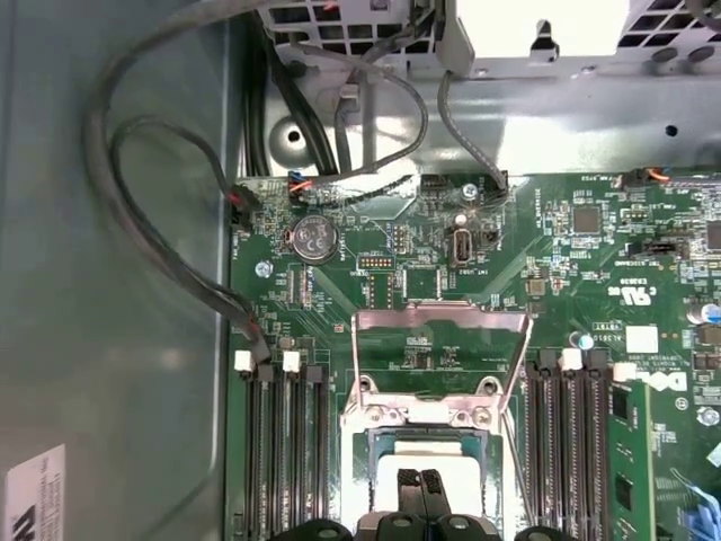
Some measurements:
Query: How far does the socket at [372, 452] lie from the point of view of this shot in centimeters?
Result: 19.5 cm
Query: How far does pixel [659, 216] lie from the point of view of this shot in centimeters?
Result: 19.9 cm
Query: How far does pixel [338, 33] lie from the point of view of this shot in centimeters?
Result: 20.3 cm
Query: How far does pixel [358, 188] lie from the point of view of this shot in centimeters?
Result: 20.8 cm
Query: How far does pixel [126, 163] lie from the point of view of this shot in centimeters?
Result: 13.0 cm
